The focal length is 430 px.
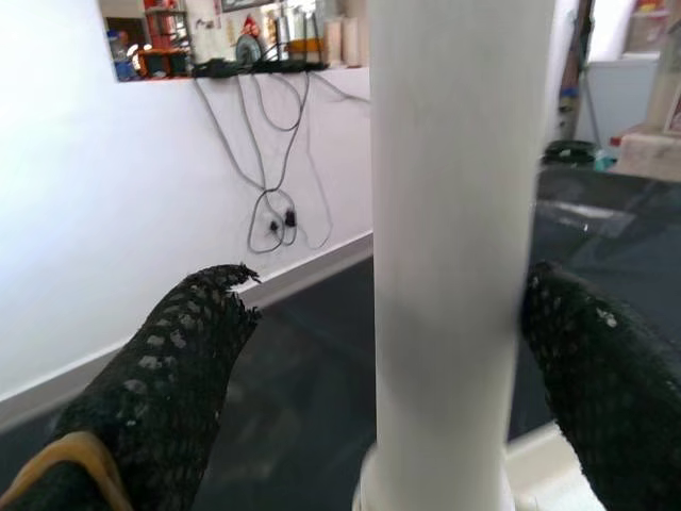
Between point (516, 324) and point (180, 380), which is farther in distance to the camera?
point (516, 324)

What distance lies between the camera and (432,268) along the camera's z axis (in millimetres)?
86

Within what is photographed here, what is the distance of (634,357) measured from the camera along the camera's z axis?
65 millimetres

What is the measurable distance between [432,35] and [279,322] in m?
0.271

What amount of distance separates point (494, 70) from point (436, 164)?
18 mm

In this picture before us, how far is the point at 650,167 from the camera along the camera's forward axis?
0.795 metres

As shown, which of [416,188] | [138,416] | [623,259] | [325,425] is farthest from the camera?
[623,259]

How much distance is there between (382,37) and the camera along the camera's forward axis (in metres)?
0.080

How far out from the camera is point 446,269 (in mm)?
85

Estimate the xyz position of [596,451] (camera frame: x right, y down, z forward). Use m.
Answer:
(0.041, 0.033, 0.070)

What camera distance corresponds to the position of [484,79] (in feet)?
0.239

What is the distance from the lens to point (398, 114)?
0.081 m

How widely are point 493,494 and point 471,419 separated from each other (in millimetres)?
29

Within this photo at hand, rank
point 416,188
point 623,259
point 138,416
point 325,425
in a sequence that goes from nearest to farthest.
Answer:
point 138,416, point 416,188, point 325,425, point 623,259

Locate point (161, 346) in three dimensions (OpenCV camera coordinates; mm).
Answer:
(-30, 16, 69)

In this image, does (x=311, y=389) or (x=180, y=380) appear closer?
(x=180, y=380)

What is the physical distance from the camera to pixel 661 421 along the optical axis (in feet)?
0.197

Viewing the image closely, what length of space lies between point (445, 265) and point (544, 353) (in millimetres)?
26

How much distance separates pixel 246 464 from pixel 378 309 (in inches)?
6.05

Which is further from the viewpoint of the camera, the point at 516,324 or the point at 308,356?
the point at 308,356

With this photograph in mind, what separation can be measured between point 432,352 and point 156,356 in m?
0.055

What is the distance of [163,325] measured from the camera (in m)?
0.073

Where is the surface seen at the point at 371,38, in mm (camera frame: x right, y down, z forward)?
(5, -41, 84)
